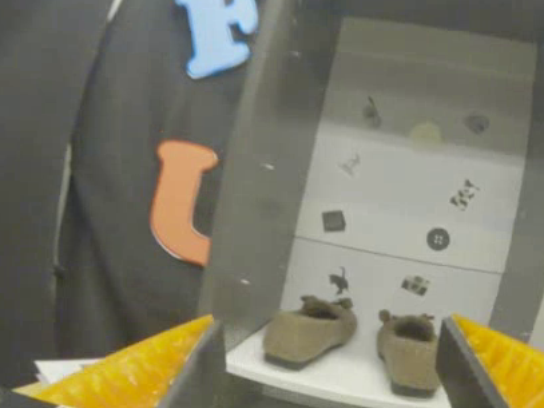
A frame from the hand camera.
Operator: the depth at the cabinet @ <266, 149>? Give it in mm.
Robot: It's 553 mm away.
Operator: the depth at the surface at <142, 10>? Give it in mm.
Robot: It's 1083 mm away.
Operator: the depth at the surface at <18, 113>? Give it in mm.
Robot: It's 924 mm away.
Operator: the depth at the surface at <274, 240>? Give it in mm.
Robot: It's 646 mm away.
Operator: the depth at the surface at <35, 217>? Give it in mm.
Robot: It's 1025 mm away.
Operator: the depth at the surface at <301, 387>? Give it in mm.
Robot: It's 469 mm away.
